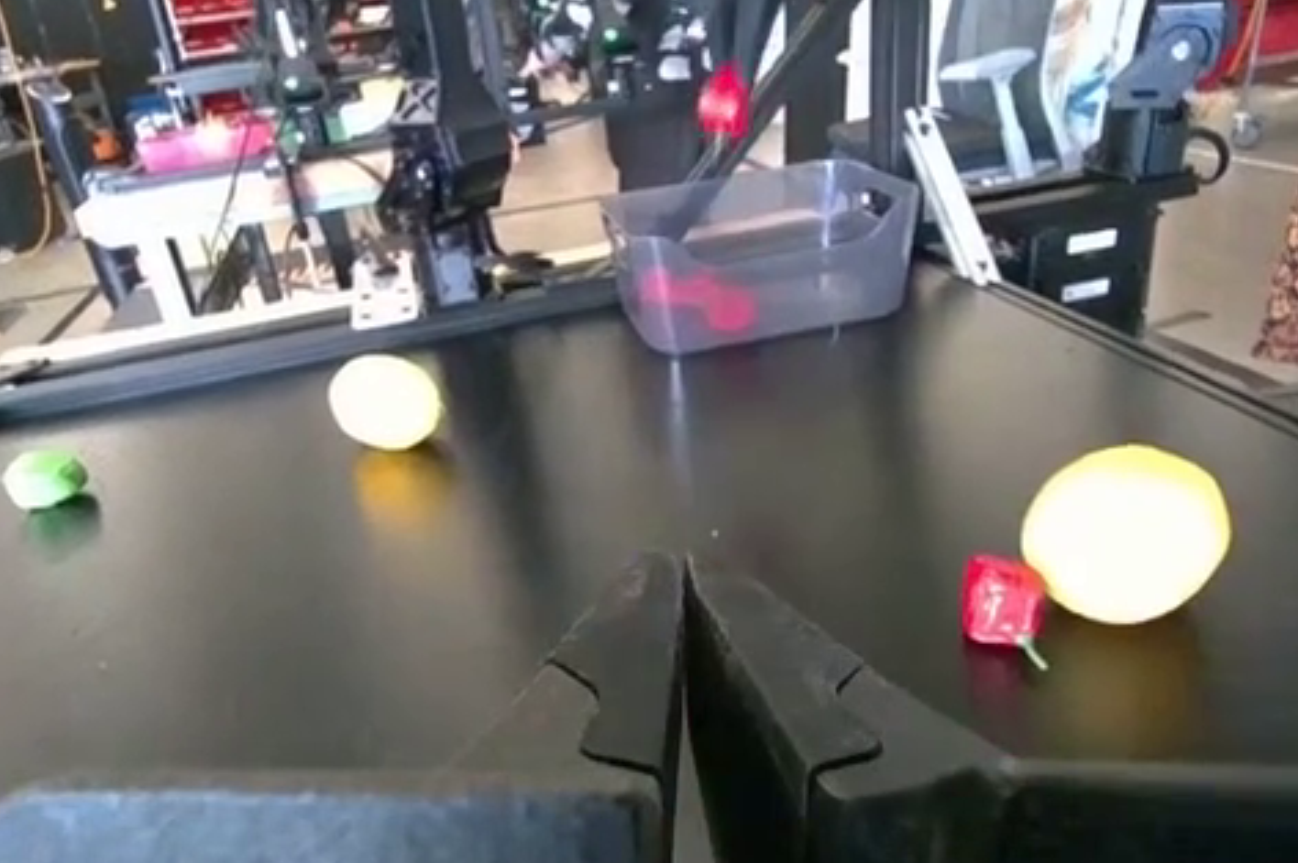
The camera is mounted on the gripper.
If the photo were rotated 360 degrees, which side would the yellow lemon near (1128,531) end up on, right or left?
[1] left
[2] right
2
Suppose a half-photo thumbnail must exclude the yellow lemon. Which half, left or right, should it show?
[1] right
[2] left
2
